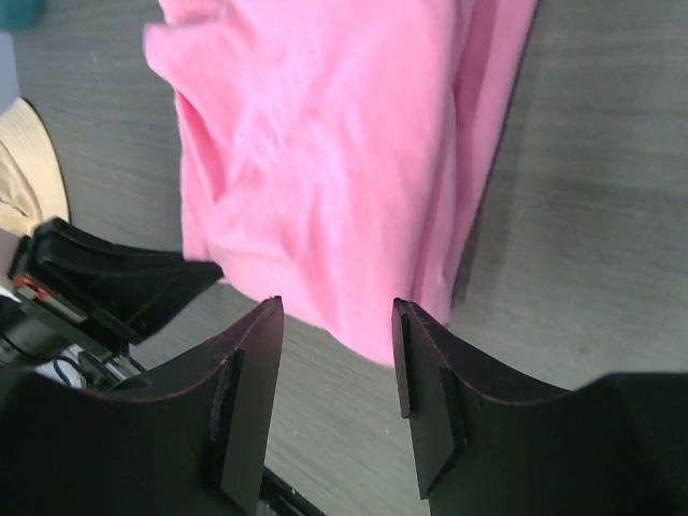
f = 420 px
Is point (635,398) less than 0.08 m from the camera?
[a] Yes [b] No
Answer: a
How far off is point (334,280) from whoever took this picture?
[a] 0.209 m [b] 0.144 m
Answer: a
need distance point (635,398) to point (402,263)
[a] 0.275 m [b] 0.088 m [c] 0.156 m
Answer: c
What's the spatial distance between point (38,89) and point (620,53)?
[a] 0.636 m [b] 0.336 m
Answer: a
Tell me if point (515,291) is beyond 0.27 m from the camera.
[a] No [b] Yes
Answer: a
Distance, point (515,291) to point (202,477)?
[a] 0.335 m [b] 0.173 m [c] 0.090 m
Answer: b
